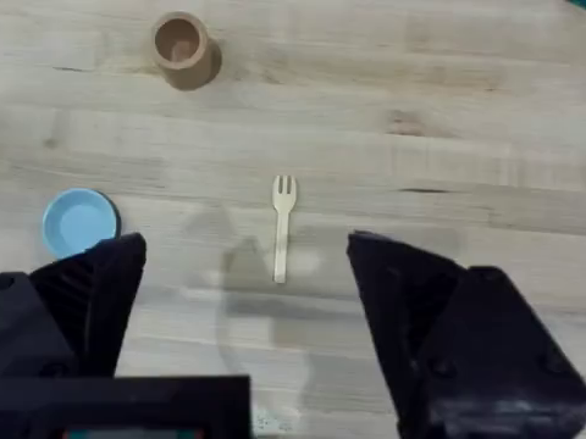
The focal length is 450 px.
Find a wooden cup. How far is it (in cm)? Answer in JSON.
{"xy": [182, 45], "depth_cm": 46.7}
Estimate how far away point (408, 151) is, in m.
0.475
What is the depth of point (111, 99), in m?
0.490
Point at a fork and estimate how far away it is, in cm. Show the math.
Position in the image: (282, 226)
Edge pixels: (285, 176), (285, 282)
Size in the image = 282 - 176 = 106 px
Physical size ~ 11.2 cm
Distance from the camera = focal length * physical size / size in the image = 450 * 11.2 / 106 = 47.5 cm
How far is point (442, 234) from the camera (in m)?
0.467
